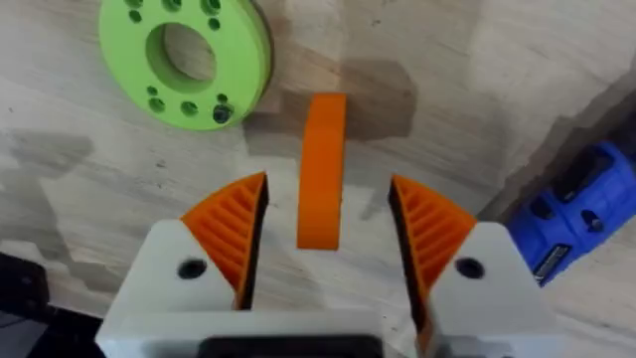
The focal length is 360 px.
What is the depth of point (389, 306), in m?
0.34
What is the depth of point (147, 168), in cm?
26.4
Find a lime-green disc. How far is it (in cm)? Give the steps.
Location: (197, 104)
Endpoints: (108, 65), (269, 65)
Apparent size = 269 - 108 = 161 px
True size: about 8.9 cm
Distance from the camera = focal length * true size / apparent size = 360 * 8.9 / 161 = 19.9 cm
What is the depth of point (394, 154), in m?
0.24
